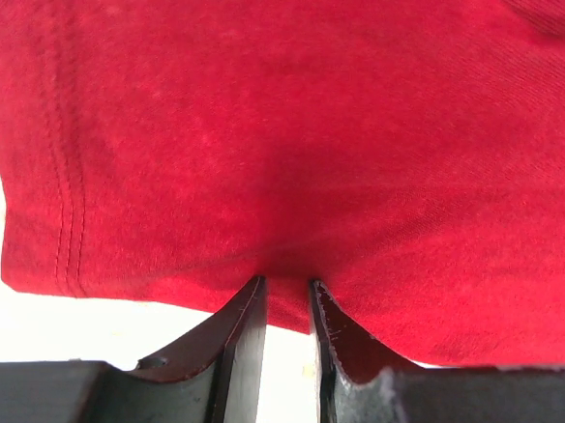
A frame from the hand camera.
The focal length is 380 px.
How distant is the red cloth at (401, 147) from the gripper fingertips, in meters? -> 0.068
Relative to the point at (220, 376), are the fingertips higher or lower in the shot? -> higher
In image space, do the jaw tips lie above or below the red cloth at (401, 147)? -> below
